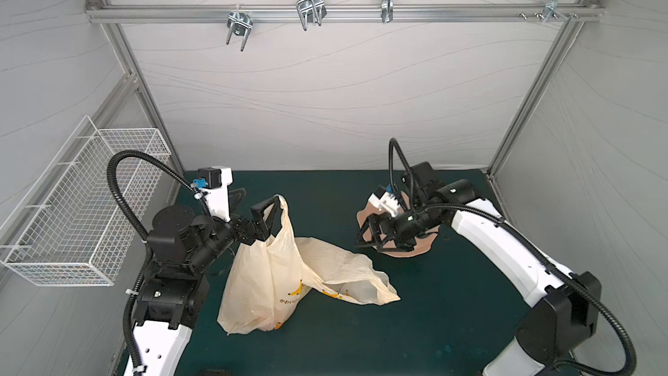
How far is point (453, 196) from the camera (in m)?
0.579
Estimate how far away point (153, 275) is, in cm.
49.9
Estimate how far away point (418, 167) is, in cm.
66.3
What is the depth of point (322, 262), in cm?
77.5
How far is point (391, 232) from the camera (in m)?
0.683
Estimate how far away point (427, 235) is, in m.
0.683
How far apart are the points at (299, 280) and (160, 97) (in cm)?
74.9
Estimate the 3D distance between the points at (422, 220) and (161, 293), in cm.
48.2
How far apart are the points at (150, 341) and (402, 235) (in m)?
0.486
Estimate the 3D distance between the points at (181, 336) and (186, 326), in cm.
1.7
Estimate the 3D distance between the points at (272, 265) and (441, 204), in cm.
36.0
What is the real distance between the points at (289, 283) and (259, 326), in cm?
16.0
